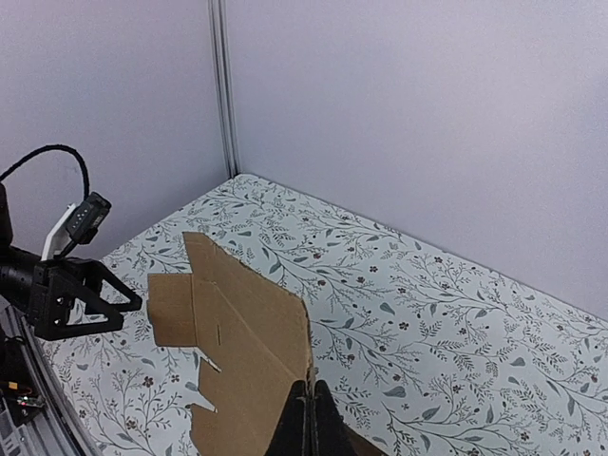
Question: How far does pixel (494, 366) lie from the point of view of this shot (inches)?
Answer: about 17.0 in

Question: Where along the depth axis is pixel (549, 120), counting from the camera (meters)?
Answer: about 0.410 m

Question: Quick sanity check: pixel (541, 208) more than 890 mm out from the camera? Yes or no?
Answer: no

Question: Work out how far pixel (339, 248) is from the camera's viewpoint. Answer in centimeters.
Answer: about 67.6 cm

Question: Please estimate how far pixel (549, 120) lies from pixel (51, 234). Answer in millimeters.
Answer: about 706 mm

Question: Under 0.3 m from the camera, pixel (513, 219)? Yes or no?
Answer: no

